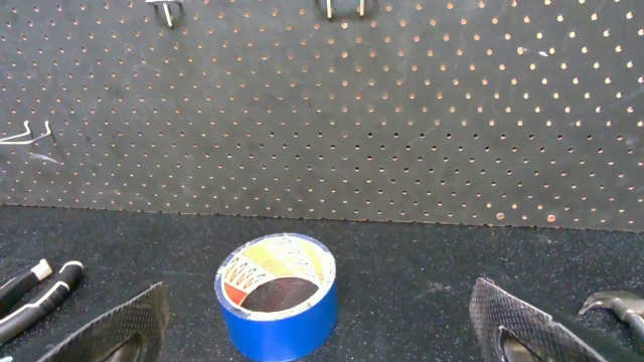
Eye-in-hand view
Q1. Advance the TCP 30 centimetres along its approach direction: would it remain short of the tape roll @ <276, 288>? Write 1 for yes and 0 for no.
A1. 0

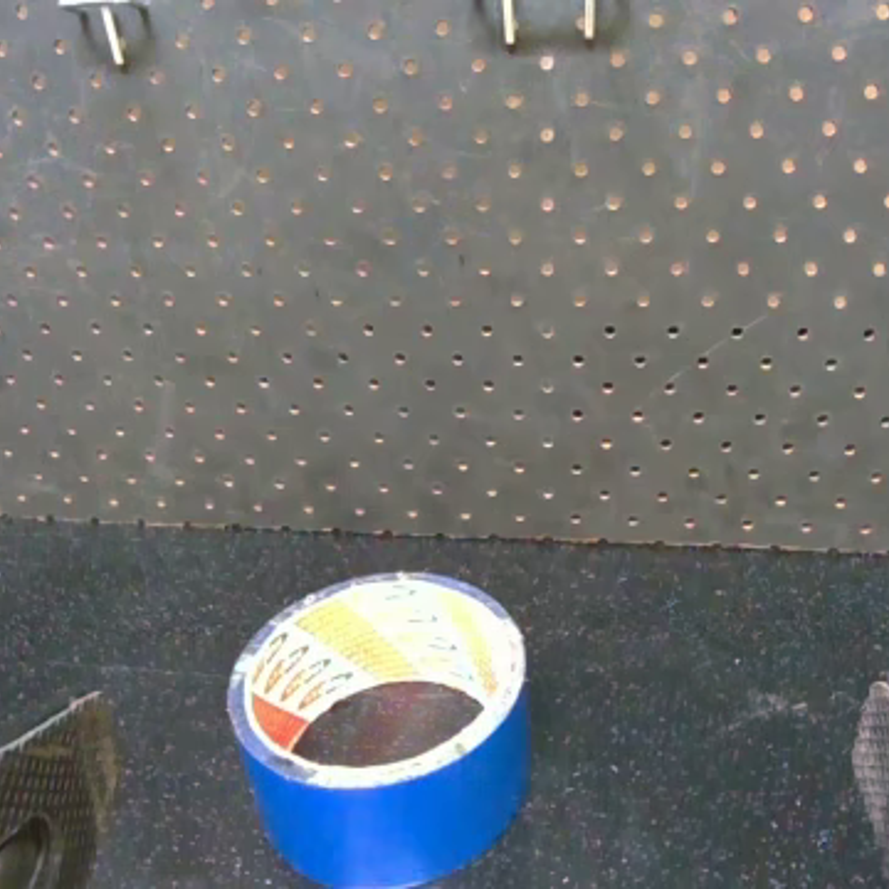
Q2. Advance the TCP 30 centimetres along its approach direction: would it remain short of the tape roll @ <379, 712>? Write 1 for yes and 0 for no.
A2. 0

